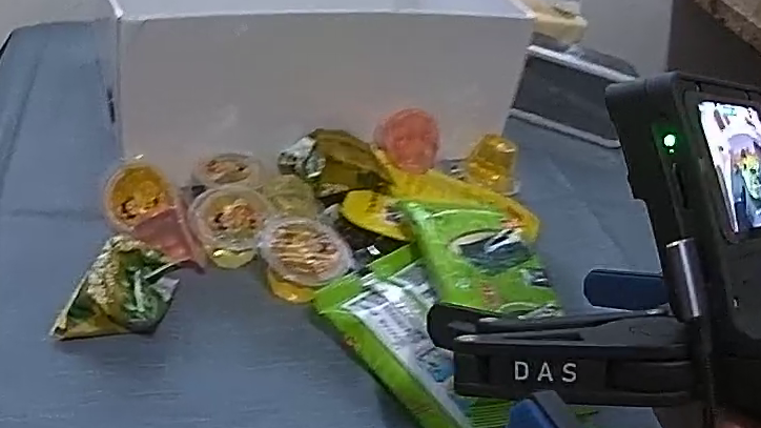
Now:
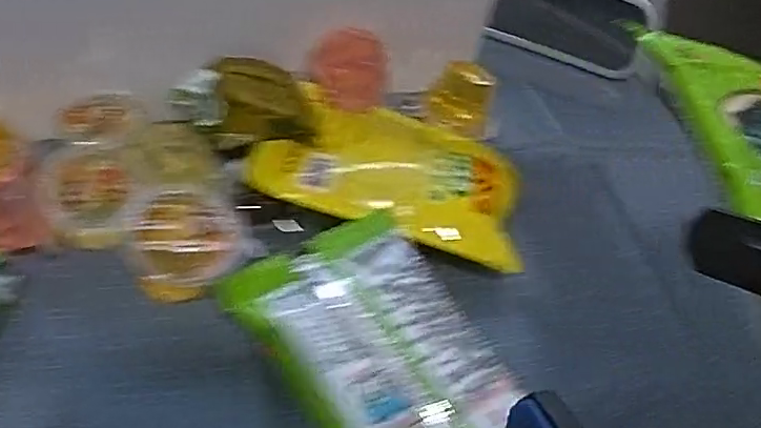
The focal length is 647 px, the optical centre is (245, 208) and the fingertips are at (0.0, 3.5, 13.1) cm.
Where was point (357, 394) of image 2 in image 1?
[425, 363]
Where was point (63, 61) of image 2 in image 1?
[199, 126]
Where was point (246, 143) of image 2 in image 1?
[340, 192]
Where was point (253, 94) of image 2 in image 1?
[345, 155]
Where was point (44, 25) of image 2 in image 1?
[190, 97]
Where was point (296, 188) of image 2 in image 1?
[381, 223]
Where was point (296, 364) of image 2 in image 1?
[379, 346]
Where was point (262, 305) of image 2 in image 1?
[350, 306]
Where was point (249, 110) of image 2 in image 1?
[343, 166]
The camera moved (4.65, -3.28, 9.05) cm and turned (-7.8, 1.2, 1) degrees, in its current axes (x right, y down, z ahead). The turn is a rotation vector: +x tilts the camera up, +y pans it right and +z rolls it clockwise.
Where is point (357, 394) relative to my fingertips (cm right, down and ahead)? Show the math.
Match in image 1: (425, 363)
Lens distortion: small
With the camera's turn undone = (425, 363) rotated by (7.8, -1.2, -1) degrees = (408, 269)
Parallax in y = 269 − 394 = -125 px
Pixels from centre = 269 − 208 = 61 px
Depth = (focal length × move down − pixels from centre × move ahead) ÷ parallax = (647 × (-3.28) − 61 × 9.05) ÷ (-125) = (-2122.16 − 552.05) ÷ (-125) = -2674.21 ÷ (-125) = 21.4 cm
Right of the camera ≈ 3.9 cm
Down from the camera ≈ 6.4 cm
Offset = (right, down, depth) − fingertips = (3.9, 6.4, 21.4) − (0.0, 3.5, 13.1) = (3.9, 2.9, 8.3) cm
Between the fingers? no
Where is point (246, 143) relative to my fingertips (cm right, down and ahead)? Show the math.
Match in image 1: (340, 192)
Lens distortion: small
With the camera's turn undone = (340, 192) rotated by (7.8, -1.2, -1) degrees = (326, 102)
Parallax in x = 326 − 246 = 80 px
Pixels from centre = 326 − 245 = 81 px
Depth = (focal length × move right − pixels from centre × move ahead) ÷ parallax = (647 × 4.65 − 81 × 9.05) ÷ 80 = (3008.55 − 733.05) ÷ 80 = 2275.5 ÷ 80 = 28.4 cm
Right of the camera = (x − centre x) × depth ÷ focal length = (246 − 245) × 28.4 ÷ 647 = 0.0 cm
Down from the camera = (y − centre y) × depth ÷ focal length = (143 − 208) × 28.4 ÷ 647 = -2.9 cm
Offset = (right, down, depth) − fingertips = (0.0, -2.9, 28.4) − (0.0, 3.5, 13.1) = (0.0, -6.4, 15.3) cm
Between the fingers? no
